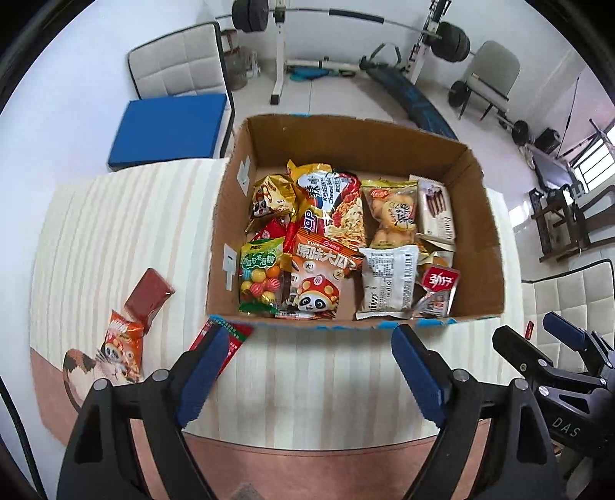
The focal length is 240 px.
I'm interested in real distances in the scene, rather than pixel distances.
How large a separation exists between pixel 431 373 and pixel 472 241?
277 mm

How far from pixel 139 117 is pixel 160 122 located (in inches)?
4.83

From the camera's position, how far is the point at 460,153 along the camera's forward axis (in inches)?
11.18

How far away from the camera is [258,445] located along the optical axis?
254mm

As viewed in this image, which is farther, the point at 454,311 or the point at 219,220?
the point at 454,311

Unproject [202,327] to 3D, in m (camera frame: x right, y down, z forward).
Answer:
(-0.149, 0.096, 0.298)

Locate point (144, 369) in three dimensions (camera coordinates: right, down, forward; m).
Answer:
(-0.256, 0.172, 0.271)

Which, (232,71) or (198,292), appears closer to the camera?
(198,292)

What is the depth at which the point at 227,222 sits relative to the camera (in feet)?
0.810

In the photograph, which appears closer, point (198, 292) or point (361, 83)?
point (198, 292)

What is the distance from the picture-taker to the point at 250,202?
1.072ft

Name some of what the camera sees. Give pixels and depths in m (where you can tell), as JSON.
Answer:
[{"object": "blue cushion", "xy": [169, 131], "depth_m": 0.637}, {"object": "brown-red packet", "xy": [149, 298], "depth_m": 0.297}, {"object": "panda bag", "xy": [319, 292], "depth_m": 0.268}, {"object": "orange bag", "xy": [125, 346], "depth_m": 0.257}, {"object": "open cardboard box", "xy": [494, 246], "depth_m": 0.235}, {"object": "red-green packet", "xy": [231, 339]}]

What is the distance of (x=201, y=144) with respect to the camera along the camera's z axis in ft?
2.172

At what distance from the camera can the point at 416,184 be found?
326 millimetres

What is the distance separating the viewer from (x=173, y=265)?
0.319 meters

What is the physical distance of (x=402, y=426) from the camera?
0.884 feet

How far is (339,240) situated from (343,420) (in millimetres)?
250
